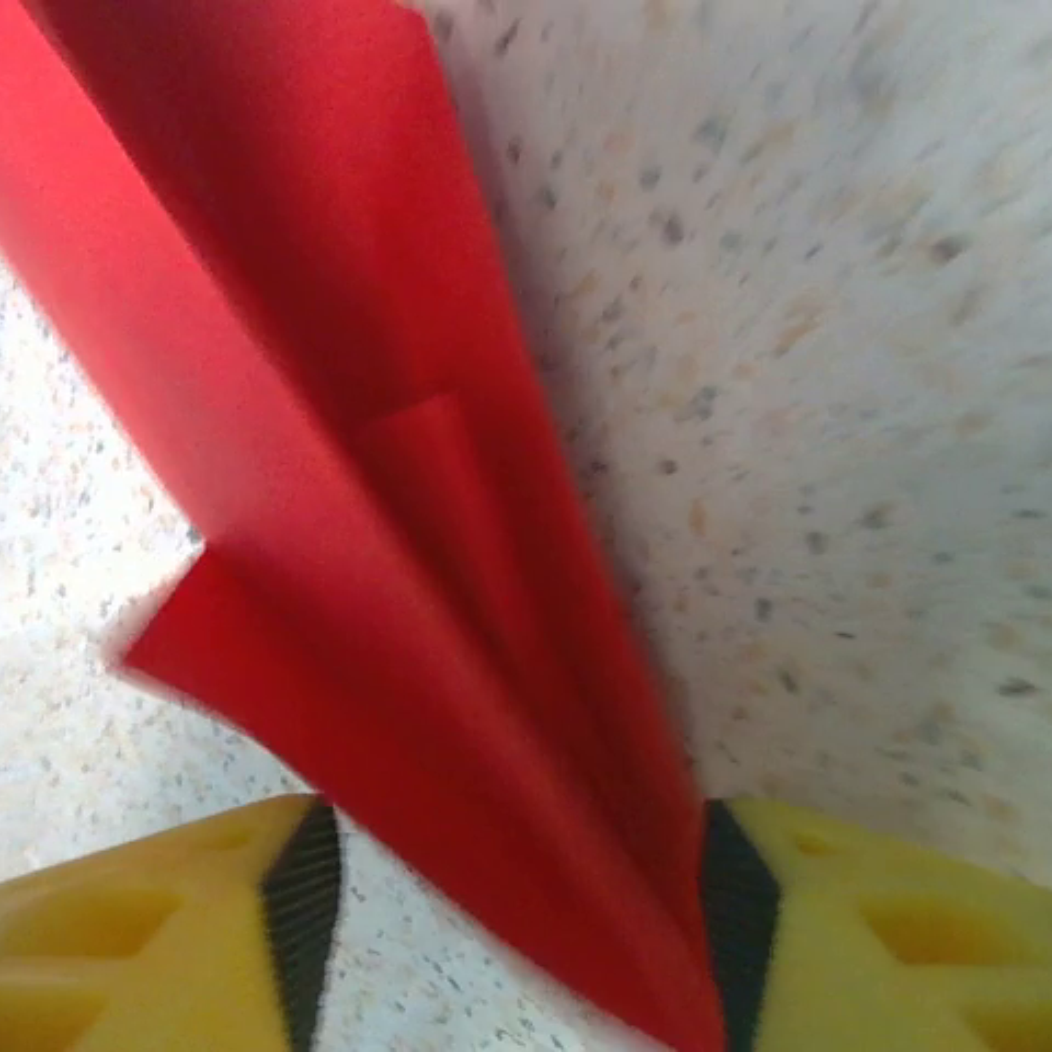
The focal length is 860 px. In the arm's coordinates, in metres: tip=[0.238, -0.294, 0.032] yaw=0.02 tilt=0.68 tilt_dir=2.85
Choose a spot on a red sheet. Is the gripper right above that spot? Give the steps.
Red sheet: at (229, 191)
Where the gripper would land: (597, 777)
Gap right in the picture: about -0.056 m
Gap up in the picture: about 0.070 m
Picture right, in the arm's axes = (cos(yaw), sin(yaw)) = (cos(0.02), sin(0.02)) = (1.000, 0.020)
Picture up, in the arm's axes = (-sin(yaw), cos(yaw)) = (-0.020, 1.000)
Move = gap right * picture right + gap up * picture up = -0.056 * (1.000, 0.020) + 0.070 * (-0.020, 1.000) = (-0.057, 0.069) m
New position = tip + move = (0.238, -0.294) + (-0.057, 0.069) = (0.181, -0.225) m
Distance to move = sqrt((-0.057)^2 + 0.069^2) = 0.089 m
Lined up (within 0.02 m)? 0.089 >= 0.02, so no
